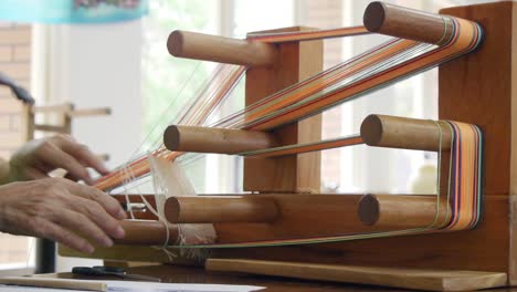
What's the depth to the vertical wooden post at (292, 133)?
A) 1.8 m
B) 3.1 m
C) 1.0 m
-> A) 1.8 m
How far back from the lens is the surface at (270, 186)?
A) 0.7 m
B) 1.8 m
C) 2.9 m
D) 1.1 m
-> B) 1.8 m
How far back from the lens is the wooden peg at (220, 209)?
A) 1.7 m
B) 2.9 m
C) 5.1 m
D) 1.0 m
-> A) 1.7 m
What depth does the camera see the horizontal wooden dowel at (215, 139) at?
A) 1.7 m
B) 3.8 m
C) 8.3 m
-> A) 1.7 m
Where along the depth axis is the surface at (280, 185), counting from the camera?
A) 3.6 m
B) 0.4 m
C) 1.8 m
D) 0.9 m
-> C) 1.8 m
Checking: how far is the surface at (291, 225) from my camera right now?
A) 1.7 m
B) 6.8 m
C) 3.4 m
D) 0.9 m
-> A) 1.7 m
